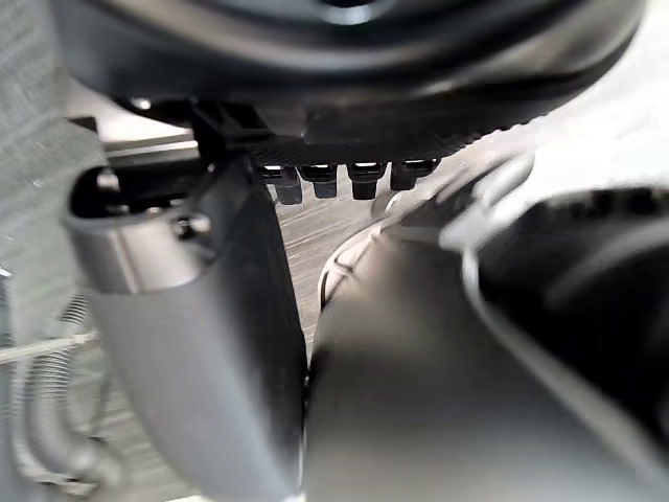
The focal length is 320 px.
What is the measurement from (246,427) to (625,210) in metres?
0.10

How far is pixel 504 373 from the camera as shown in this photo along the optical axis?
78 mm

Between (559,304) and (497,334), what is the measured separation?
0.048 feet

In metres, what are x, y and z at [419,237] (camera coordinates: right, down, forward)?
(0.025, -0.005, 0.098)

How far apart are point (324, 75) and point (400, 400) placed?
0.05 meters

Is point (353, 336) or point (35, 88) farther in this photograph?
point (35, 88)

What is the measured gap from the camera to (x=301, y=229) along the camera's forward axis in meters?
0.66

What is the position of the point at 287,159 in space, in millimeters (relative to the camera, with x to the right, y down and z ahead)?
(-14, -26, 87)

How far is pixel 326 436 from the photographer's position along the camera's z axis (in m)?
0.06

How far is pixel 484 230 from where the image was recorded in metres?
0.09

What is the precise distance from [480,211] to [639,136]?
0.759 ft

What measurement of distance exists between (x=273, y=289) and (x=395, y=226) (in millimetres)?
63

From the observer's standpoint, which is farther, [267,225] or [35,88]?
[35,88]

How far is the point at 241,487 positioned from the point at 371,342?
0.123ft

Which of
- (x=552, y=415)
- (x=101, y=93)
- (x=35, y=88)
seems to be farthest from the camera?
(x=35, y=88)

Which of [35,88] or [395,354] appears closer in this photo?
[395,354]

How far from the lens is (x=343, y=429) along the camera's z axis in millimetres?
62

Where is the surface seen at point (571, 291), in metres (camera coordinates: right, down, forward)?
(0.046, 0.007, 0.063)

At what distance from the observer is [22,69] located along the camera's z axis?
0.63m

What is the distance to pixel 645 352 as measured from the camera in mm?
62

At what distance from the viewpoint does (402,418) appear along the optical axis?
0.05 meters

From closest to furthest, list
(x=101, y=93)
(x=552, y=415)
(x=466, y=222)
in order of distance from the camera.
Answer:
(x=101, y=93) → (x=552, y=415) → (x=466, y=222)

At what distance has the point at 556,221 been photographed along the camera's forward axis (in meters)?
0.08
